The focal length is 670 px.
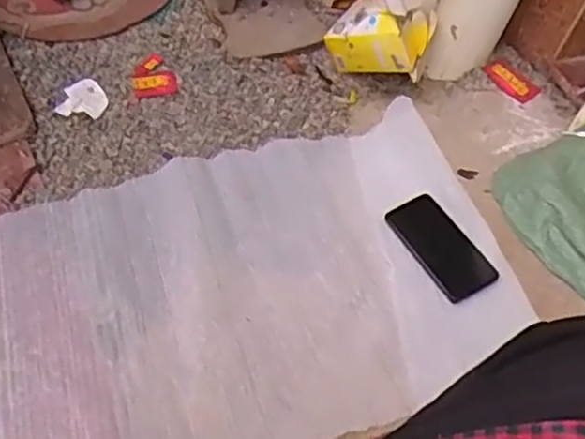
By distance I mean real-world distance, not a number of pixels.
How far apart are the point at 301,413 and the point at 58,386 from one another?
0.28m

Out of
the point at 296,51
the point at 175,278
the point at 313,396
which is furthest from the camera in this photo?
the point at 296,51

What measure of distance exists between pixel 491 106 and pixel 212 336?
1.827ft

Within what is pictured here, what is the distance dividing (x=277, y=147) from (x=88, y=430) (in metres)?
0.49

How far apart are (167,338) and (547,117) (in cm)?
63.9

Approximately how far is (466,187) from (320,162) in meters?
0.21

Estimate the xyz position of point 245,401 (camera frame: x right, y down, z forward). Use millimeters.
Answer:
(-54, 208, 771)

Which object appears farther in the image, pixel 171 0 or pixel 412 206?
pixel 171 0

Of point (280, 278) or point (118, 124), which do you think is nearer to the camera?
point (280, 278)

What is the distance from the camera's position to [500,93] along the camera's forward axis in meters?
1.05

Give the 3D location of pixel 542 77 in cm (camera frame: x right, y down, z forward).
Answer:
(38.9, -22.1, 105.8)

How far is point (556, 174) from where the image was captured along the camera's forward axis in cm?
89.2

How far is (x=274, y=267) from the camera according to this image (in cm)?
88.4

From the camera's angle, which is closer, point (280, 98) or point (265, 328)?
point (265, 328)

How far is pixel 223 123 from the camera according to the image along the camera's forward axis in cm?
102.9

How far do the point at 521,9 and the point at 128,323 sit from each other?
759mm

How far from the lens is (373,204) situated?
94.5cm

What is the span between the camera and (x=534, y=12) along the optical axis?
3.441ft

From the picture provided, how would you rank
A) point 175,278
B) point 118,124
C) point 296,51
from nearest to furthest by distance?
point 175,278, point 118,124, point 296,51

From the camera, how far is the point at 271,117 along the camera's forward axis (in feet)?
3.45

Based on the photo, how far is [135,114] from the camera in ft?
3.33

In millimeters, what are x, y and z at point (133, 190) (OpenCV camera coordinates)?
(-223, -40, 942)

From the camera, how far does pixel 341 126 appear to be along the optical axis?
3.464 ft
